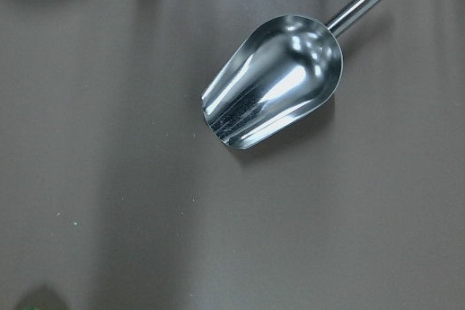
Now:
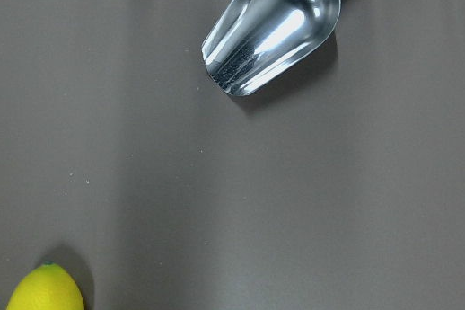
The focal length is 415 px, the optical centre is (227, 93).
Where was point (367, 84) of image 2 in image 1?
[362, 144]
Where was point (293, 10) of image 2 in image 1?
[295, 66]
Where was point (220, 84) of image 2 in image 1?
[218, 133]
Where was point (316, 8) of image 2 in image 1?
[318, 66]
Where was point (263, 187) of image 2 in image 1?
[253, 241]
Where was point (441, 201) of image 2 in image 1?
[426, 267]
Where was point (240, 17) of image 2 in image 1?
[242, 69]
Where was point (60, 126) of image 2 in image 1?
[51, 163]
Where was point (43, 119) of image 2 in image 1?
[34, 155]
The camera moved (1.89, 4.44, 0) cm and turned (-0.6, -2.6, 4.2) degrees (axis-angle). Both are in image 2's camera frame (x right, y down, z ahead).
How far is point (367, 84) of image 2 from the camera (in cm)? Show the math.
Match in image 1: (362, 144)
Lens distortion: small
With the camera's turn undone = (362, 144) rotated by (0.6, 2.6, -4.2) degrees = (386, 130)
Disparity in y = 130 - 84 = 46 px
Pixels from centre = 130 - 93 = 37 px
Depth = (focal length * move down - pixels from centre * move ahead) / disparity = (415 * 4.44 - 37 * 0) / 46 = (1842.6 - 0) / 46 = 1842.6 / 46 = 40.1 cm
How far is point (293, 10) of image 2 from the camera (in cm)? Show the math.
Match in image 1: (295, 66)
Lens distortion: small
With the camera's turn undone = (295, 66) rotated by (0.6, 2.6, -4.2) degrees = (312, 56)
Disparity in y = 56 - 10 = 46 px
Pixels from centre = 56 - 93 = -37 px
Depth = (focal length * move down - pixels from centre * move ahead) / disparity = (415 * 4.44 - (-37) * 0) / 46 = (1842.6 - 0) / 46 = 1842.6 / 46 = 40.1 cm
